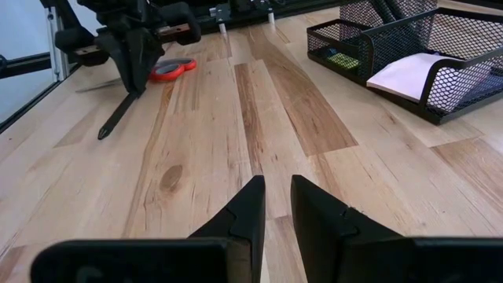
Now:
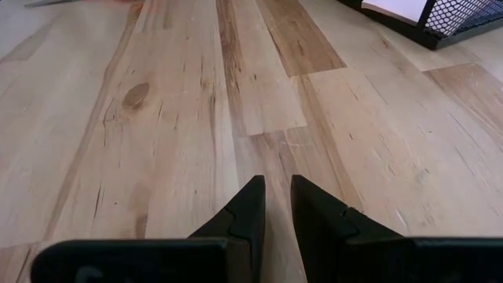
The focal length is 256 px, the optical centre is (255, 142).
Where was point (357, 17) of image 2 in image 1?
[365, 94]
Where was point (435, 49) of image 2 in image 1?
[438, 124]
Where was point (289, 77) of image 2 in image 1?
[307, 157]
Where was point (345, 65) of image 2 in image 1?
[357, 143]
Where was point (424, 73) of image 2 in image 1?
[431, 149]
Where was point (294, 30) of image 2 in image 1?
[308, 108]
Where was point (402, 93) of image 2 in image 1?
[412, 171]
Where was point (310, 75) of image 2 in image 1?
[325, 154]
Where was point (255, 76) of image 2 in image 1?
[276, 156]
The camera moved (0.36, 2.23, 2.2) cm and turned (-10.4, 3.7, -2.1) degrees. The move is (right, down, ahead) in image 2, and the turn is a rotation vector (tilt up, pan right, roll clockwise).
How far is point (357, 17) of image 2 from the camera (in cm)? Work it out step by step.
Same point in image 1: (365, 94)
Lens distortion: small
Without the rotation = (365, 94) rotated by (10.4, -3.7, 2.1) degrees = (353, 50)
Shift in y = 50 - 17 = 33 px
Pixels from centre = 50 - 142 = -92 px
Depth = (focal length × move down - pixels from centre × move ahead) / shift = (256 × 2.23 - (-92) × 2.2) / 33 = (570.88 - (-202.4)) / 33 = 773.28 / 33 = 23.4 cm
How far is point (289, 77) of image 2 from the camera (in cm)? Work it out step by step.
Same point in image 1: (307, 157)
Lens distortion: small
Without the rotation = (307, 157) rotated by (10.4, -3.7, 2.1) degrees = (290, 112)
Shift in y = 112 - 77 = 35 px
Pixels from centre = 112 - 142 = -30 px
Depth = (focal length × move down - pixels from centre × move ahead) / shift = (256 × 2.23 - (-30) × 2.2) / 35 = (570.88 - (-66)) / 35 = 636.88 / 35 = 18.2 cm
